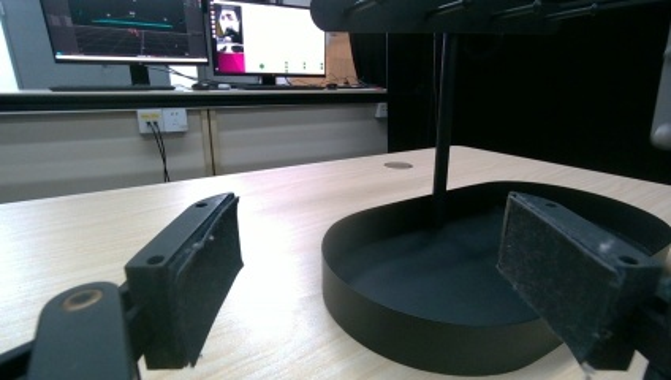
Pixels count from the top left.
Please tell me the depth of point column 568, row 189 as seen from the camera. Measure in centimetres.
35.1 cm.

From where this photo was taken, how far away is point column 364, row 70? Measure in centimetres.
183.3 cm.

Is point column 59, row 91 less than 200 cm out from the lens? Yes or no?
Yes.

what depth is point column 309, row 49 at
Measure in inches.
71.2 in.

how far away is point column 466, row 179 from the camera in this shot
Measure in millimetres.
507 mm.

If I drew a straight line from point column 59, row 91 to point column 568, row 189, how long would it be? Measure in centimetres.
150.4 cm.

